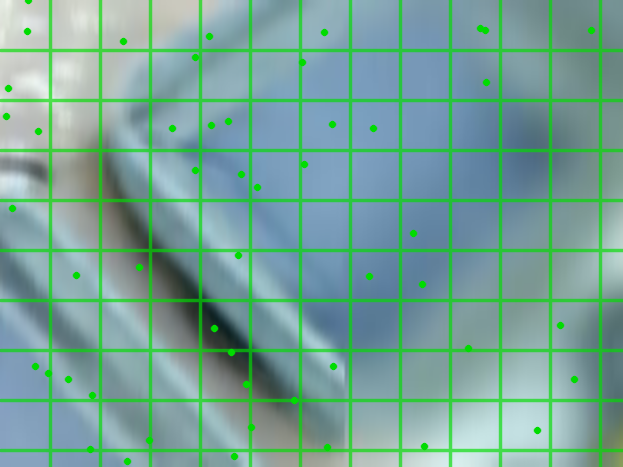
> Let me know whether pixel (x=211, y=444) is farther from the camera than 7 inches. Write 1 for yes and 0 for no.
1
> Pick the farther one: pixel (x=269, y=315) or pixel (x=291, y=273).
In terms of distance to the camera, between pixel (x=269, y=315) and pixel (x=291, y=273) the larger belongs to pixel (x=291, y=273).
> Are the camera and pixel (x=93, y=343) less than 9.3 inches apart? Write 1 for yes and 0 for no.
0
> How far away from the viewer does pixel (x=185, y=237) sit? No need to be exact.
The image puts pixel (x=185, y=237) at a depth of 13 inches.
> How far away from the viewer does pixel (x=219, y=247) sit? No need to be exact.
Looking through the camera, pixel (x=219, y=247) is about 12 inches away.
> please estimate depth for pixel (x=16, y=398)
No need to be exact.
The image puts pixel (x=16, y=398) at a depth of 13 inches.
